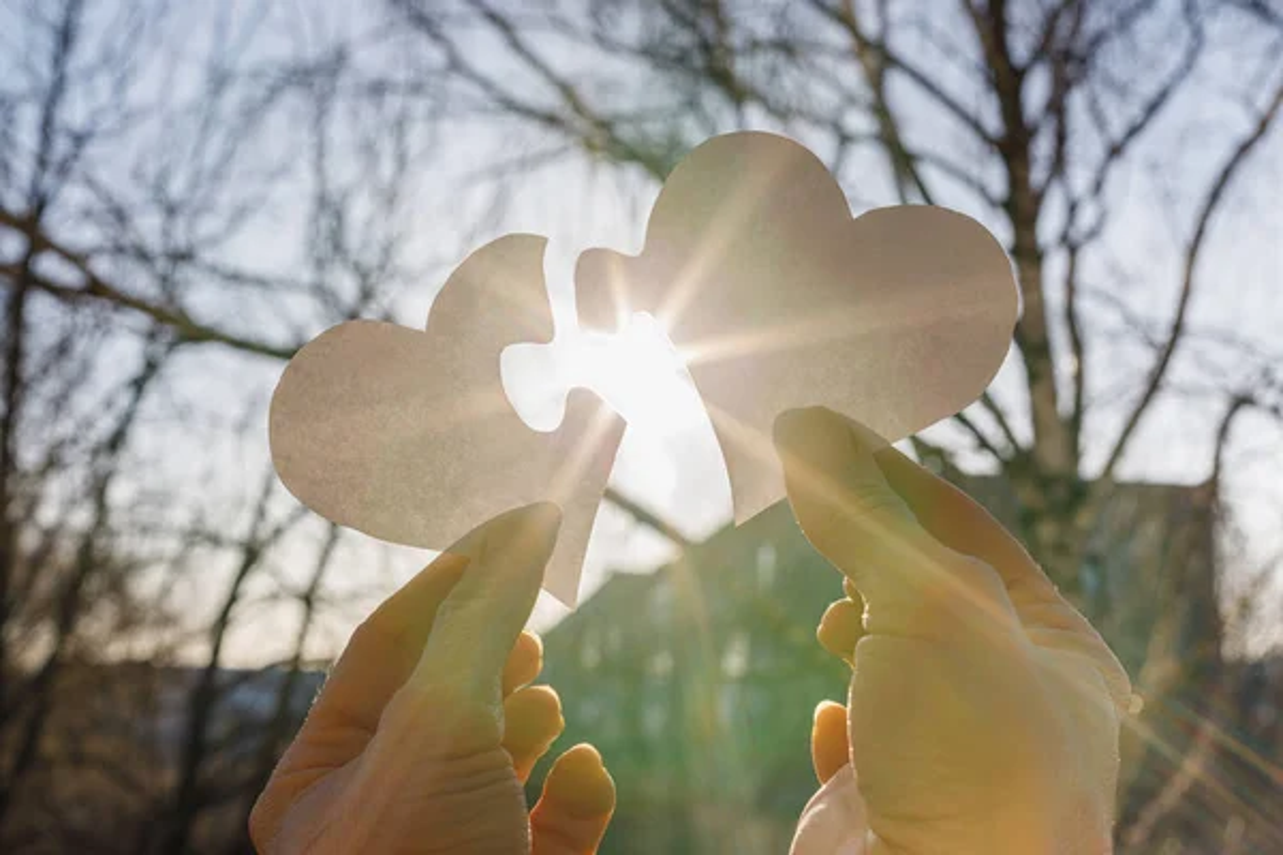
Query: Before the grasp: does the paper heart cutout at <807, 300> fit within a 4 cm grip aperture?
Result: No
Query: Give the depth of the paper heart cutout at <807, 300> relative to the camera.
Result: 32.0 cm
